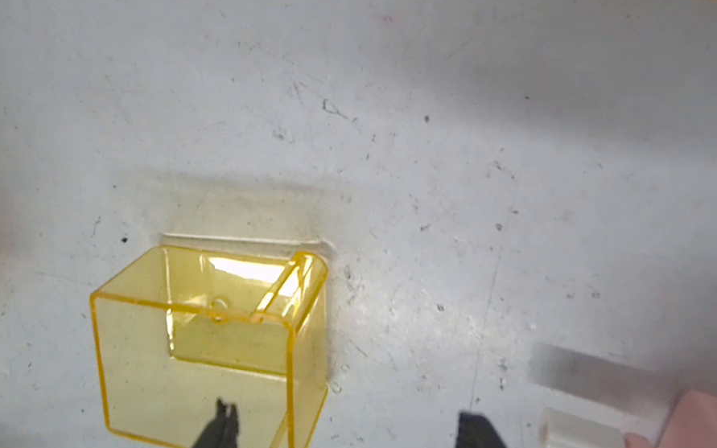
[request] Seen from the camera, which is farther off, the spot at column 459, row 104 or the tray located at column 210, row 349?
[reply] the tray located at column 210, row 349
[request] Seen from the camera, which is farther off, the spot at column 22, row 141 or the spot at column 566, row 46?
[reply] the spot at column 22, row 141
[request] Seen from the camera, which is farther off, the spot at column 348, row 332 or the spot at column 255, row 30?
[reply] the spot at column 348, row 332
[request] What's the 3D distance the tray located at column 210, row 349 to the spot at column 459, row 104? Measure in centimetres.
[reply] ~10.7 cm
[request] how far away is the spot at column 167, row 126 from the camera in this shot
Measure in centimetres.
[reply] ~15.7 cm
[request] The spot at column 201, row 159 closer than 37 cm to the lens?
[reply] yep
